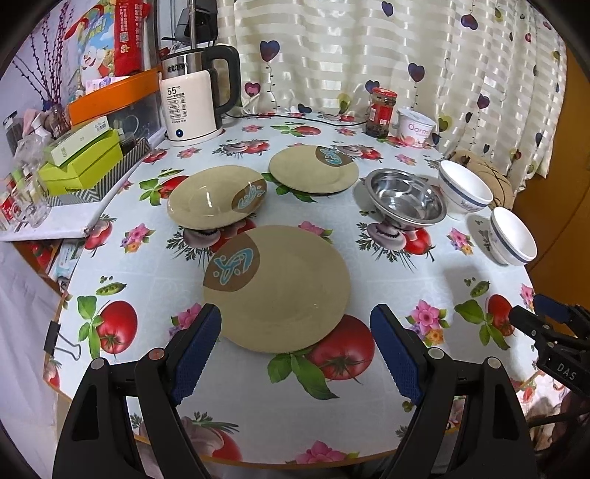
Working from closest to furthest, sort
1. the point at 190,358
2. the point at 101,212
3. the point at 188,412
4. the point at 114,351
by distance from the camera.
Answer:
1. the point at 190,358
2. the point at 188,412
3. the point at 114,351
4. the point at 101,212

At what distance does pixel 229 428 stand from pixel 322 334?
119mm

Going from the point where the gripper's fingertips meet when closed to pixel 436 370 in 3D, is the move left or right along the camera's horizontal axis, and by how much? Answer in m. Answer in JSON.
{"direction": "right", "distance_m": 0.050}

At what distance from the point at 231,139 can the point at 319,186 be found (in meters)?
0.272

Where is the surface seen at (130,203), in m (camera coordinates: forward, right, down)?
(0.317, -0.284, -0.077)

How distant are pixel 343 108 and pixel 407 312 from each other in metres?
0.615

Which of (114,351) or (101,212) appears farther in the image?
(101,212)

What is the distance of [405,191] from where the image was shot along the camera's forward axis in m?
0.320

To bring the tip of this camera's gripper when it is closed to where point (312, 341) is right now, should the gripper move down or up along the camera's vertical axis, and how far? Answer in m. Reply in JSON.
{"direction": "down", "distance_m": 0.046}

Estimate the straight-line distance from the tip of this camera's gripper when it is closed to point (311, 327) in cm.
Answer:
7.6

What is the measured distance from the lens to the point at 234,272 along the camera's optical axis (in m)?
0.234

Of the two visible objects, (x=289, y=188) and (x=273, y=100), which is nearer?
(x=289, y=188)

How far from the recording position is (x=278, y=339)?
0.187 meters

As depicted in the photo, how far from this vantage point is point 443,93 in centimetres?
44.9

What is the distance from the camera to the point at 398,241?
10.95 inches

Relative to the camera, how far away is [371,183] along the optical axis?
0.303 meters

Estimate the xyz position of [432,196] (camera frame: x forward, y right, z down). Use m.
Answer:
(0.295, 0.214, -0.078)

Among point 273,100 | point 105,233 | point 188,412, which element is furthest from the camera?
point 273,100

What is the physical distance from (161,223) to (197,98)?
1.012 feet

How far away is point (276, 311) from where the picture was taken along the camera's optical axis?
21.0 cm

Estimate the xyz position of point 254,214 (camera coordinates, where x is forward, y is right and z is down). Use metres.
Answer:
(0.300, -0.053, -0.044)

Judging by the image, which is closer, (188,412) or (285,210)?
(188,412)

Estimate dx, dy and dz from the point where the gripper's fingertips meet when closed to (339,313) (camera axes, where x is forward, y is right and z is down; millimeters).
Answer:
(71, 43, 26)

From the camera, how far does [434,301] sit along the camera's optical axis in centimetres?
22.1

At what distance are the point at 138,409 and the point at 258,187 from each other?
0.315 meters

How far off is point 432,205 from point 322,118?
45.0 centimetres

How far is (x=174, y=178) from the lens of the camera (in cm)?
35.8
